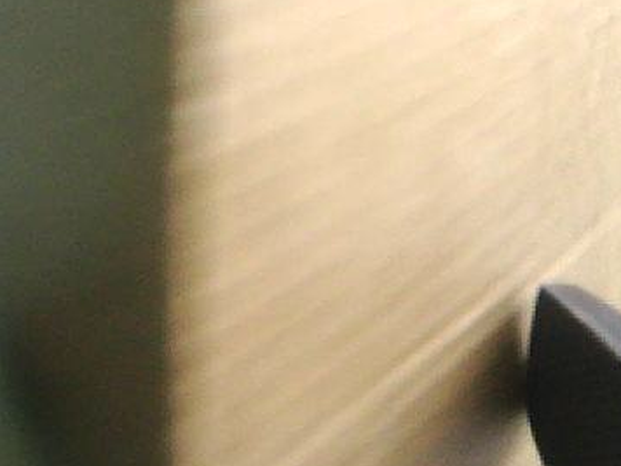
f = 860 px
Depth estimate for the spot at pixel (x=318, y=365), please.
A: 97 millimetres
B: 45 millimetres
A
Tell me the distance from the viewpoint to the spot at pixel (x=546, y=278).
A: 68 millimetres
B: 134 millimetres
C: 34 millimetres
B
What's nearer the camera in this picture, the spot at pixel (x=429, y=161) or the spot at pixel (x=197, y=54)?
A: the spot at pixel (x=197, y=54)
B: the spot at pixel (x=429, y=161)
A
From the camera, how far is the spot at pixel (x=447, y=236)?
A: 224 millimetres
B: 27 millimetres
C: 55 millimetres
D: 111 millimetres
D
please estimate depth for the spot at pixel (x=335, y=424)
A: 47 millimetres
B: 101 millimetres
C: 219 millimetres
B
